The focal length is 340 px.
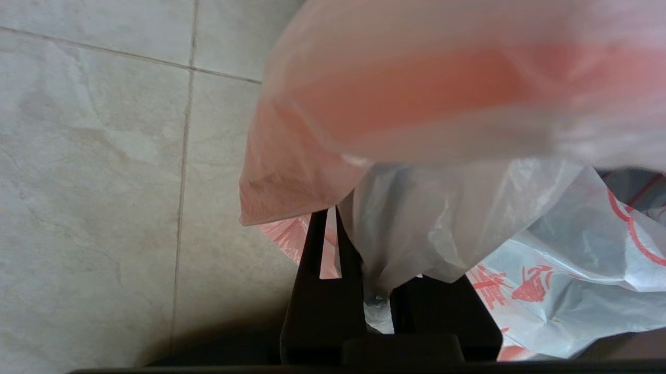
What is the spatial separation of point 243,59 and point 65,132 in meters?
0.181

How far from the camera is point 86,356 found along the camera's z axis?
1.636ft

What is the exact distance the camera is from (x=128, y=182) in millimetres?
361

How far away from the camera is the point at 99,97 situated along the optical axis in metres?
0.309

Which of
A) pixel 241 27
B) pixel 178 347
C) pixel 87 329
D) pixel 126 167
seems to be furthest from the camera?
pixel 178 347

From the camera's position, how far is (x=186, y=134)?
34.7cm

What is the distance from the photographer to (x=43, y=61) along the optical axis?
0.285m

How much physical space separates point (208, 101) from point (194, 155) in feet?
0.204

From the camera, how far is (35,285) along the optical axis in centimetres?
40.4

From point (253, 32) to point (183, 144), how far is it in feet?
0.438

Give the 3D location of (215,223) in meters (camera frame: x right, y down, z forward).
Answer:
(-0.142, 0.040, 0.417)

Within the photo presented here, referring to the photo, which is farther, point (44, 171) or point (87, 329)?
point (87, 329)

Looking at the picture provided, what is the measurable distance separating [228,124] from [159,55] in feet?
0.282

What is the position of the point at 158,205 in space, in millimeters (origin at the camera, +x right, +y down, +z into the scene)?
(-196, 16, 383)

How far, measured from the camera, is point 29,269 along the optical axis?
1.278 ft

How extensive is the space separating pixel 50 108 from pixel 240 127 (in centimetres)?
16.5

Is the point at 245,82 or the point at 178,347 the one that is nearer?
the point at 245,82

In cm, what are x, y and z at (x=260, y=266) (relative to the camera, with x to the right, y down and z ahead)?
(-10.0, 10.6, 47.6)

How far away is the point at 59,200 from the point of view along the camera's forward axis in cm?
35.3

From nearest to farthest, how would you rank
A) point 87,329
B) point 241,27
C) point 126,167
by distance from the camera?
point 241,27, point 126,167, point 87,329

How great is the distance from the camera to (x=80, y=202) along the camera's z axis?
0.360 metres

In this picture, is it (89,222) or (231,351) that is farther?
(231,351)

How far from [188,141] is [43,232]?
19.3 centimetres
